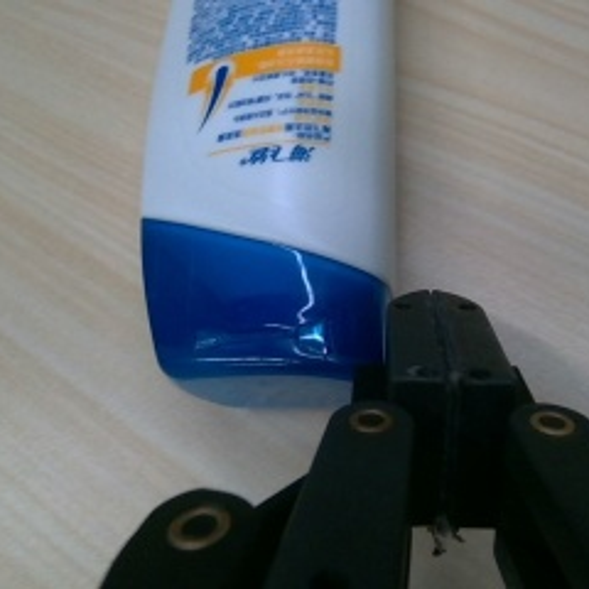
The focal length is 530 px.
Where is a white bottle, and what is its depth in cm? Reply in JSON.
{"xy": [268, 165], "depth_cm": 11.2}
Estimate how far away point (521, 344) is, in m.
0.12
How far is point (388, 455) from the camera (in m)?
0.07
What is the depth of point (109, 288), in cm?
13.5
